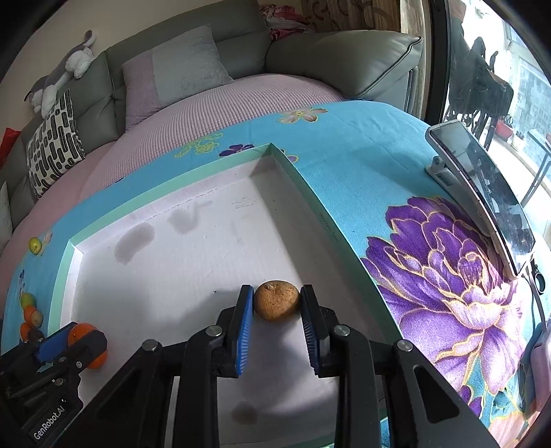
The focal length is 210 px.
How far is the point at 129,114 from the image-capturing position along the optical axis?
0.515 meters

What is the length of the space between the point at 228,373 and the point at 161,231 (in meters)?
0.171

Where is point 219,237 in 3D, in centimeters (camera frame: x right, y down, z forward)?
(-4.6, 0.0, 17.3)

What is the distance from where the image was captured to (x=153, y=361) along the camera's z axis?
5.6 cm

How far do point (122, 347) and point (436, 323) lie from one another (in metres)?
0.236

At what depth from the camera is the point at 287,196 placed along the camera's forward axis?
0.617ft

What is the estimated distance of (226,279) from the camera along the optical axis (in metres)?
0.148

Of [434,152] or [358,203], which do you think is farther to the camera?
[434,152]

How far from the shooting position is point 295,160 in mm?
222

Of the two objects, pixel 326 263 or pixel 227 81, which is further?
pixel 227 81

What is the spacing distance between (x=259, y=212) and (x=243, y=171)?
0.192 ft

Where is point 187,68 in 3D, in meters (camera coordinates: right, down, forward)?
(-0.288, -0.563, 0.491)

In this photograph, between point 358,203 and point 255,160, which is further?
point 255,160

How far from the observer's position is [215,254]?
16.4cm

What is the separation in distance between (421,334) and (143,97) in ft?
2.801

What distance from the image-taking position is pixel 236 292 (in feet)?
0.463

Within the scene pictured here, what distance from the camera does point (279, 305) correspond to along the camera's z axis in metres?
0.108
